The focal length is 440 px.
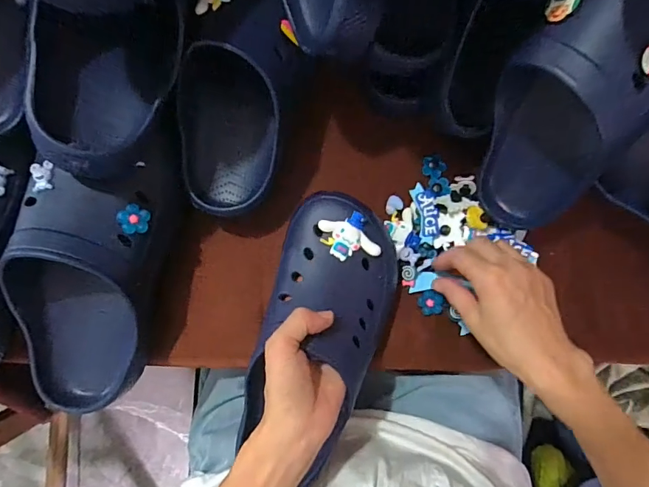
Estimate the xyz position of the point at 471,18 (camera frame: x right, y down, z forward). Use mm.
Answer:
(121, -185, 357)

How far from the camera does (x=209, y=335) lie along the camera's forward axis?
45.7cm

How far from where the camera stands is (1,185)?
378mm

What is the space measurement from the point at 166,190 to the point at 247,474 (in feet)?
0.791

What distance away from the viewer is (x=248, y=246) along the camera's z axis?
1.518 ft

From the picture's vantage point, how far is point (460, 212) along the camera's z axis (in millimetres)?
427

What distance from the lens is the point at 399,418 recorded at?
499 millimetres

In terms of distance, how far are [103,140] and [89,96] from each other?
0.051 meters

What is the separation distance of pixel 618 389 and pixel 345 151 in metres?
0.865

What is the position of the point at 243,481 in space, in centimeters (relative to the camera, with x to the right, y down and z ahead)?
(-5.6, 16.6, 30.8)

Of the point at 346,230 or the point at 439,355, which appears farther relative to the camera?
the point at 439,355

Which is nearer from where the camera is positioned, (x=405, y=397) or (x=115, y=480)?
(x=405, y=397)

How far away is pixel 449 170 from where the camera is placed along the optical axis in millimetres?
458

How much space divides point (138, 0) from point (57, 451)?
3.061ft

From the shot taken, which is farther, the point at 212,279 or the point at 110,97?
the point at 212,279

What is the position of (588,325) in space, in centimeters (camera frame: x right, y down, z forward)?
(27.8, 8.6, 45.3)

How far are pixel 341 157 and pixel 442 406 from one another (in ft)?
1.010

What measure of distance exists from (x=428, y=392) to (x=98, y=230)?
1.263 feet

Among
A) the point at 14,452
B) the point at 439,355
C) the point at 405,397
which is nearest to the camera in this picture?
the point at 439,355

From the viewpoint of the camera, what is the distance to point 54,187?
360 mm

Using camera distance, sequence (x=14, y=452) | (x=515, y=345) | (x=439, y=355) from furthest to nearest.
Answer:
(x=14, y=452)
(x=439, y=355)
(x=515, y=345)

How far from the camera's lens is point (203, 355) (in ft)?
1.487

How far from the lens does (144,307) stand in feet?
1.290
